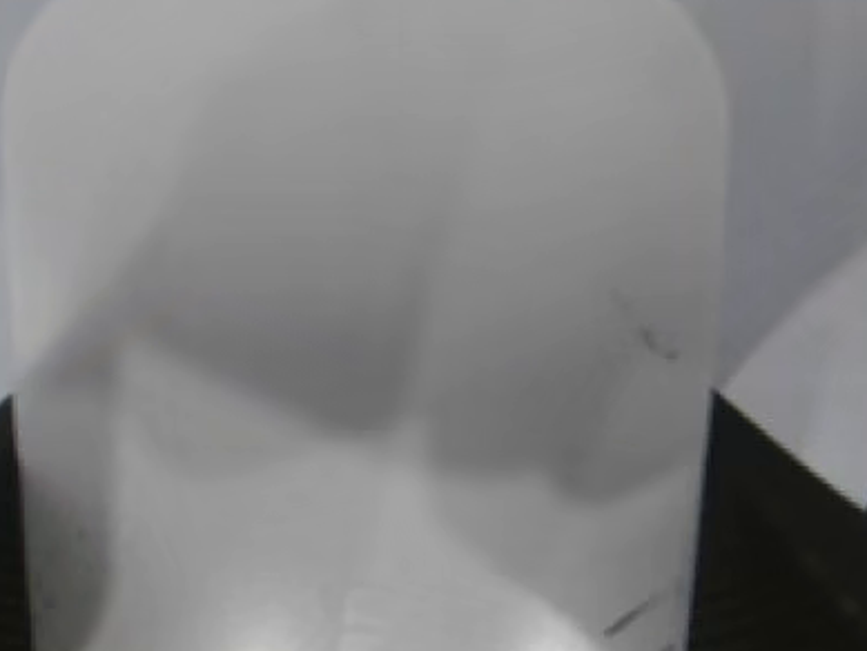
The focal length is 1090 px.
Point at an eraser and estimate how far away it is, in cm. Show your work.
Location: (364, 277)
Endpoints: (21, 366), (709, 366)
Size in the image = 709 − 21 = 688 px
Actual size ≈ 5.9 cm
Depth = focal length × actual size ÷ size in the image = 1090 × 5.9 ÷ 688 = 9.3 cm
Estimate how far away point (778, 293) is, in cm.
12.3
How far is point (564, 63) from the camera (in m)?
0.090
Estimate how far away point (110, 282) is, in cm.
9.2
